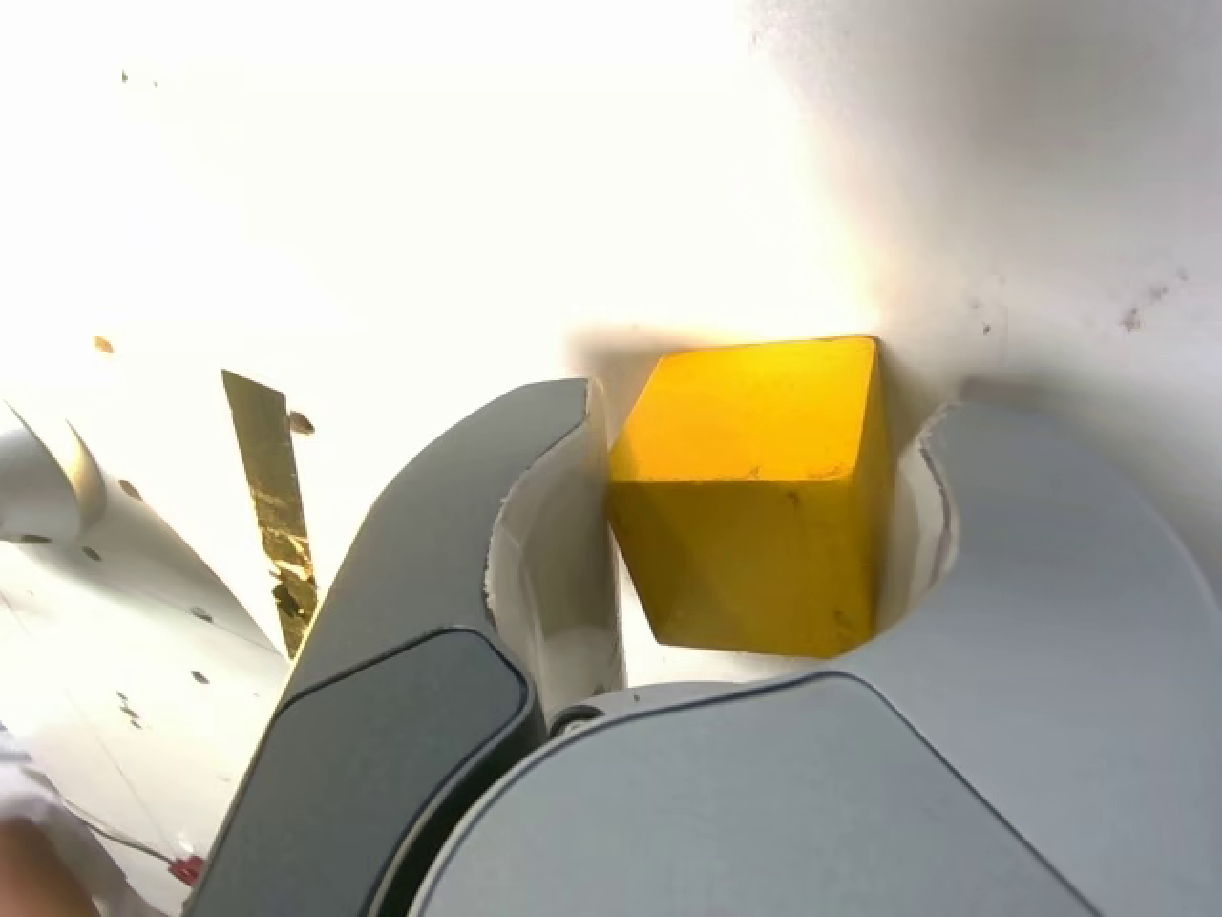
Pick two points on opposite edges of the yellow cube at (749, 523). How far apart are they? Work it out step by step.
Actual size ≈ 5.4 cm
Edges: (749, 346), (749, 650)
Size in the image = 650 − 346 = 304 px
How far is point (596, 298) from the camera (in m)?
0.14
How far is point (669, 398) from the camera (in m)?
0.13
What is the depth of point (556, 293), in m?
0.15
